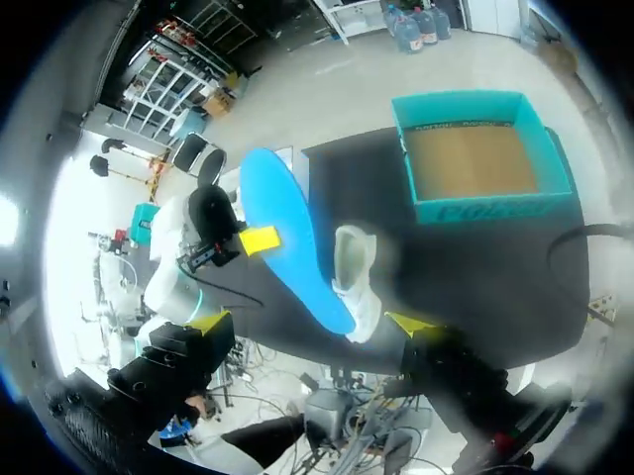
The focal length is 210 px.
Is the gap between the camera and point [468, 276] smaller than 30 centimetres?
No.
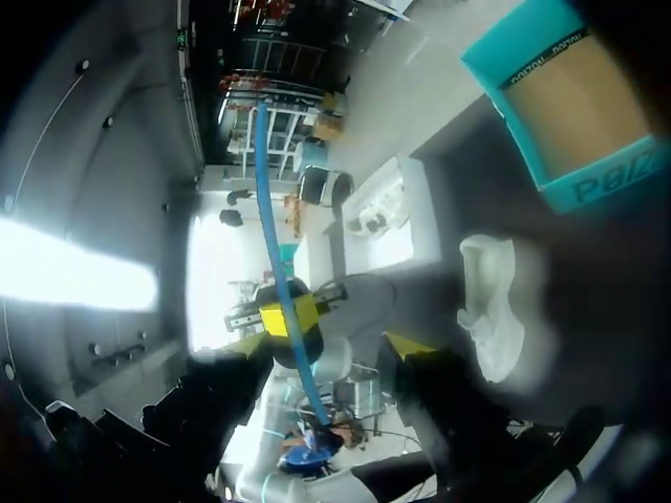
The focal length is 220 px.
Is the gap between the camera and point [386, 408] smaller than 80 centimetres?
No.
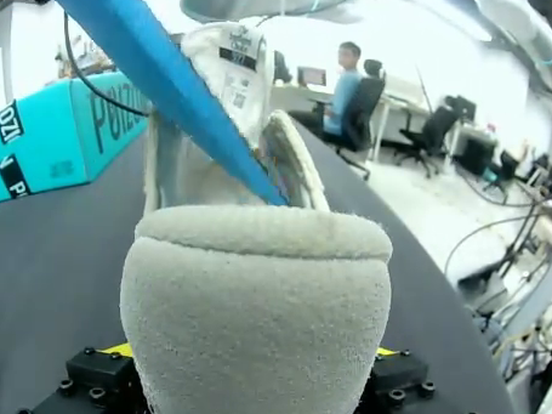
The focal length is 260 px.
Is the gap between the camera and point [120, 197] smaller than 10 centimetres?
No.
